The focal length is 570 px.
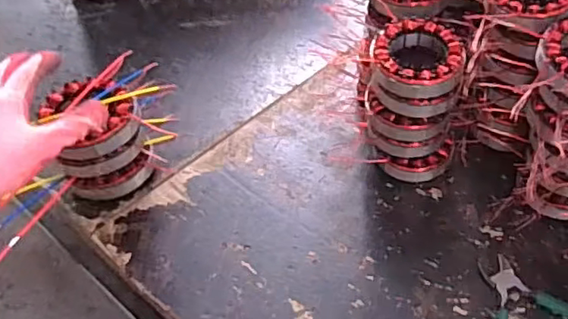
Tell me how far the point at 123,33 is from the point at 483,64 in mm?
508

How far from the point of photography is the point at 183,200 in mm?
624

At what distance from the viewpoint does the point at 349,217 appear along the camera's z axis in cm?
58.9

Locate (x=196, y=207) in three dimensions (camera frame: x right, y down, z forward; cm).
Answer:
(-8.5, 4.9, 61.7)

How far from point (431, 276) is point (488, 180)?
5.49 inches

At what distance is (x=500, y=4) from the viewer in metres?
0.503

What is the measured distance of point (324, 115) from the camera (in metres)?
0.684

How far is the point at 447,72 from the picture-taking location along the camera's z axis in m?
0.497

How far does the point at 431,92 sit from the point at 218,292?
0.268 metres

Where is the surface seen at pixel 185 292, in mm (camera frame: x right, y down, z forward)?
(-85, 121, 552)

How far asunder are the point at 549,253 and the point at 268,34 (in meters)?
0.470

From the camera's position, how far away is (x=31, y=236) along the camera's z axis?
1.292m

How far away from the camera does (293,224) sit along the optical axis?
593 millimetres

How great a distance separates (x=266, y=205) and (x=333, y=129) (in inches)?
4.92

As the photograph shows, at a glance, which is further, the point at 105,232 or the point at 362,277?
the point at 105,232

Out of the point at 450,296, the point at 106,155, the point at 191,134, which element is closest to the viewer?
the point at 450,296

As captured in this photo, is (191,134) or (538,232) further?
(191,134)

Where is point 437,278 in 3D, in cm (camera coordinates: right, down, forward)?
(14.7, 11.3, 52.9)

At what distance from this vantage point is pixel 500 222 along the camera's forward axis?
554mm

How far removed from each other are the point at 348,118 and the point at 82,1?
0.457m

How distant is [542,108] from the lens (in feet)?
1.625

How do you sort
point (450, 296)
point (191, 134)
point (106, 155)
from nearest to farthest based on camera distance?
point (450, 296)
point (106, 155)
point (191, 134)

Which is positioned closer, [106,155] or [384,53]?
[384,53]
